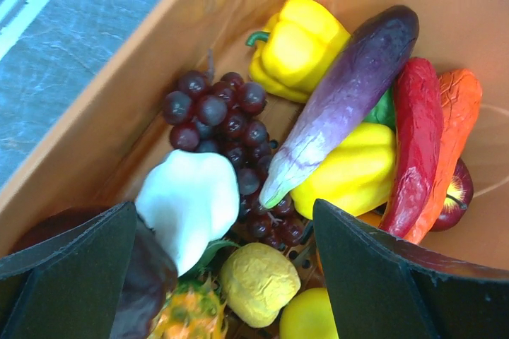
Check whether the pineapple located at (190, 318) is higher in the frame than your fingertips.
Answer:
no
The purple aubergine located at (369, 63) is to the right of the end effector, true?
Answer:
yes
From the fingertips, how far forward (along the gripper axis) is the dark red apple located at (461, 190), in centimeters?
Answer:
5.5 centimeters
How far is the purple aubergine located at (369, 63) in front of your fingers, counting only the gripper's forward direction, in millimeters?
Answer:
104 millimeters
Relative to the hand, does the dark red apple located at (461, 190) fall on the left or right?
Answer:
right
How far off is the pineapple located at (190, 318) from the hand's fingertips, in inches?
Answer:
3.5 inches
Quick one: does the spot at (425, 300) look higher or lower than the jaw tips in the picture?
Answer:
lower
